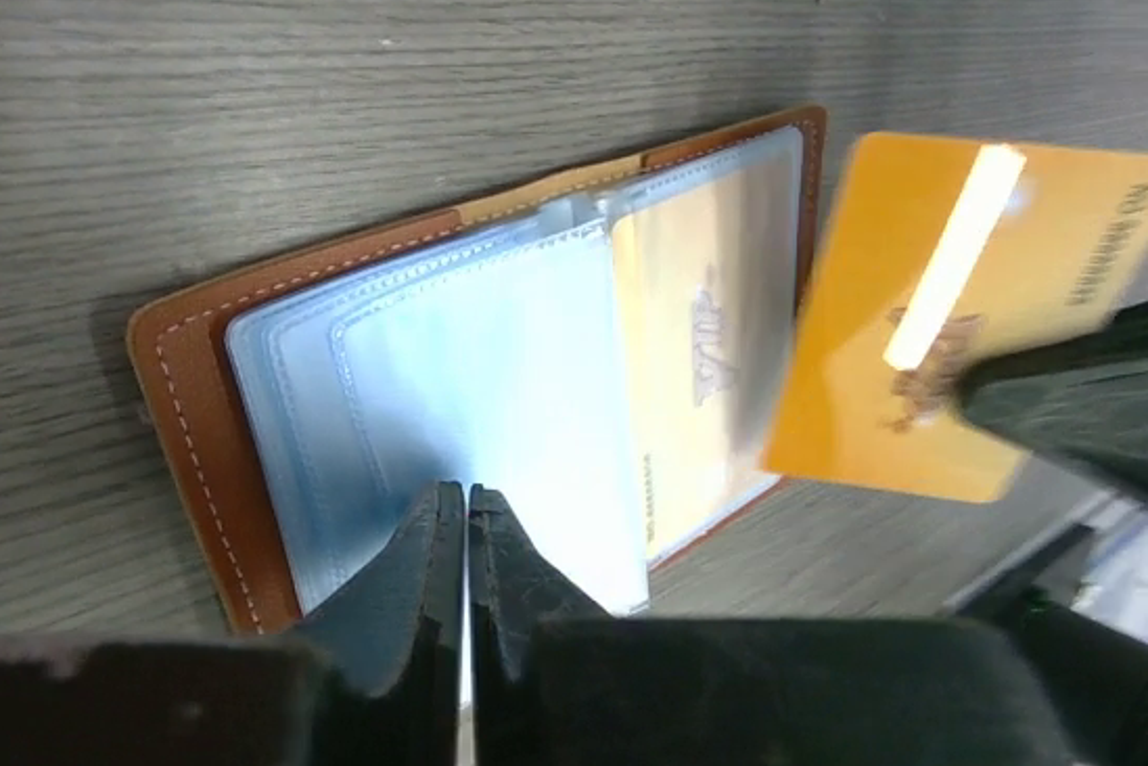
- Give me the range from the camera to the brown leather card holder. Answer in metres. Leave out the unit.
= 0.117
